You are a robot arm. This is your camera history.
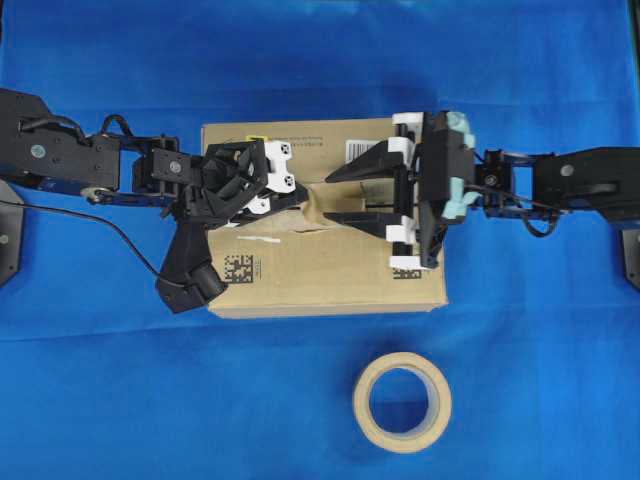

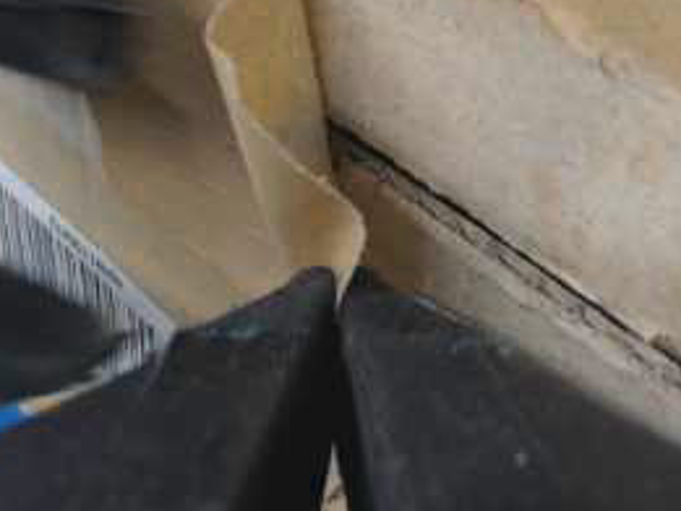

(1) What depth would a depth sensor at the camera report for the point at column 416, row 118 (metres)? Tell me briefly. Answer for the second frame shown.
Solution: The depth is 0.163 m.
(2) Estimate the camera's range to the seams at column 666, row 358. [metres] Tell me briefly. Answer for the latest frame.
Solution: I'd say 0.145 m.
